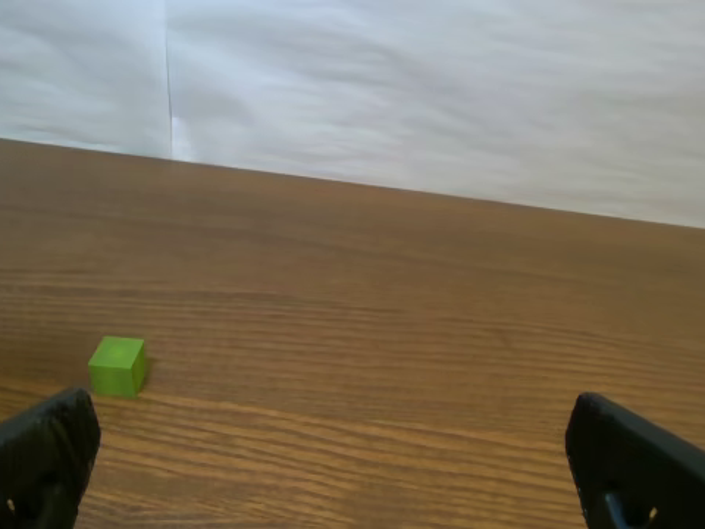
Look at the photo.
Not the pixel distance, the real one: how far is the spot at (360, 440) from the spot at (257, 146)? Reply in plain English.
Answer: The vector from the spot at (360, 440) to the spot at (257, 146) has a length of 17.2 inches.
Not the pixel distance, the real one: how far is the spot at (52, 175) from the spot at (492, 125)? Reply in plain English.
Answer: The vector from the spot at (52, 175) to the spot at (492, 125) has a length of 20.8 inches.
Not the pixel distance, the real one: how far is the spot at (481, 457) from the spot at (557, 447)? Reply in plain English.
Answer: The vector from the spot at (481, 457) to the spot at (557, 447) has a length of 2.2 inches.
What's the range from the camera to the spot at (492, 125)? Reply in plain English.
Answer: The spot at (492, 125) is at a depth of 23.6 inches.
